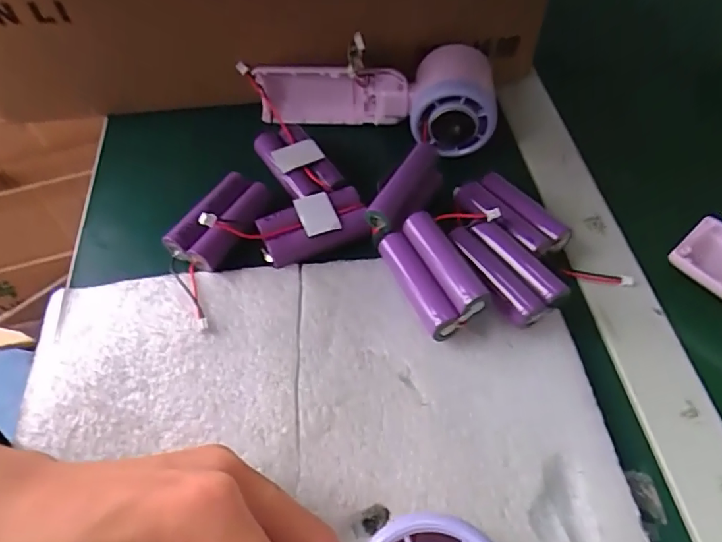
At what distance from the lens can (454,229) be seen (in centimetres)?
28.5

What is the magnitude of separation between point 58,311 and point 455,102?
26.8 centimetres

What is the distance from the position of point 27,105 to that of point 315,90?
0.665 feet

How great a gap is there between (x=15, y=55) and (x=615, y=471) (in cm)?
41.9

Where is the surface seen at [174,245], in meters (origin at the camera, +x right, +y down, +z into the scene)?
(-0.107, -0.015, 0.292)

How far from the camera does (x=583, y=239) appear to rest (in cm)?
31.2

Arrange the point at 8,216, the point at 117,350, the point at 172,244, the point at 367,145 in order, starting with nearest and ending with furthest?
the point at 117,350 < the point at 172,244 < the point at 367,145 < the point at 8,216

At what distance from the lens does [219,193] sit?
30.9 centimetres

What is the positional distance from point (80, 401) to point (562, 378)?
239 mm

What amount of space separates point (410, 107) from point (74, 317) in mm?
249

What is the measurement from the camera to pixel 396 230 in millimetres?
289

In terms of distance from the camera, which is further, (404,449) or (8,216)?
(8,216)

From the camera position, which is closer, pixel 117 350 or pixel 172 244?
pixel 117 350

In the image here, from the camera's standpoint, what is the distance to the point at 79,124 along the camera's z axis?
2.393 ft

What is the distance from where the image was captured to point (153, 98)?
417 millimetres

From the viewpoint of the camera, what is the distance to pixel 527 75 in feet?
1.392

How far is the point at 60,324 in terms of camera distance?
0.281m

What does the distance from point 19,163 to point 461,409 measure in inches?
31.58

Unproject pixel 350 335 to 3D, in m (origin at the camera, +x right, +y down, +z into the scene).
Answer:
(-0.005, 0.034, 0.268)

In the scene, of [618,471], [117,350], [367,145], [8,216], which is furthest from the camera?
[8,216]

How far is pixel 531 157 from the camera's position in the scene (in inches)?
14.73

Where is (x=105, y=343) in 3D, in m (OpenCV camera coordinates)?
(-0.135, 0.038, 0.268)

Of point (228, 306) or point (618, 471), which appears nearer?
point (618, 471)
